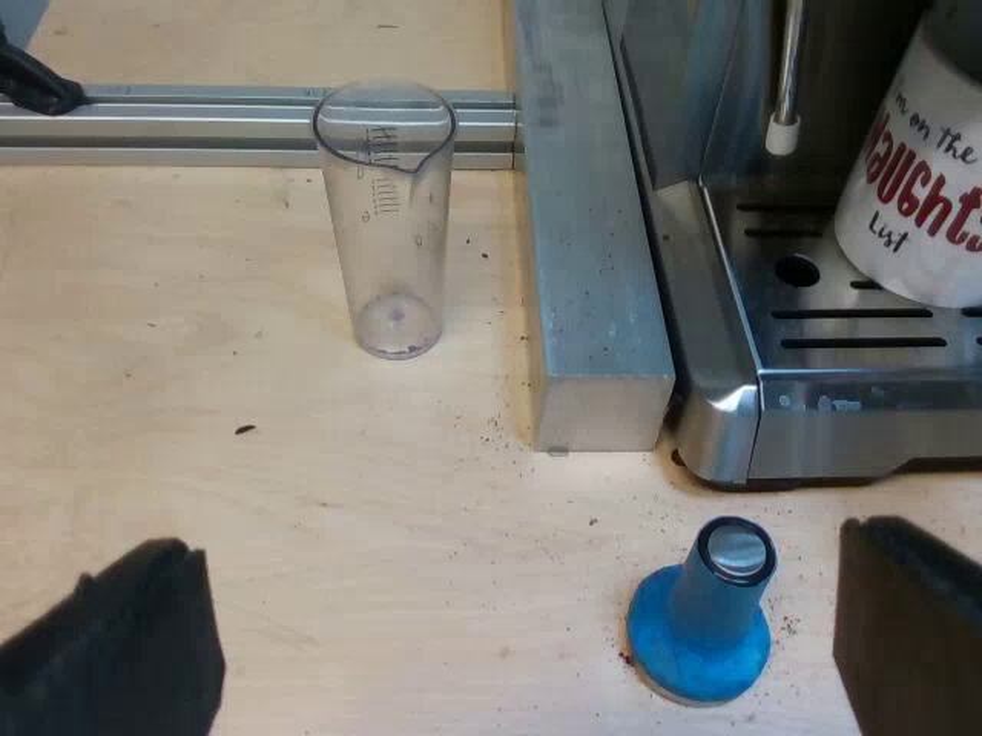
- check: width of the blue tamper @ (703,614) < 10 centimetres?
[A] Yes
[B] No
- A
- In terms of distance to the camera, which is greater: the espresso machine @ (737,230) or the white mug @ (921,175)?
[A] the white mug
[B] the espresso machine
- B
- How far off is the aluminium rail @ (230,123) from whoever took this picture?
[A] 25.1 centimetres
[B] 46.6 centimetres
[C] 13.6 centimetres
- B
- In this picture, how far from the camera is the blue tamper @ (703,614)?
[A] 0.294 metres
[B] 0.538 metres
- A
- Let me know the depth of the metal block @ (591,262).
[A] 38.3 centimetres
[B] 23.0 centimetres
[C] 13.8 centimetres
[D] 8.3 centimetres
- A
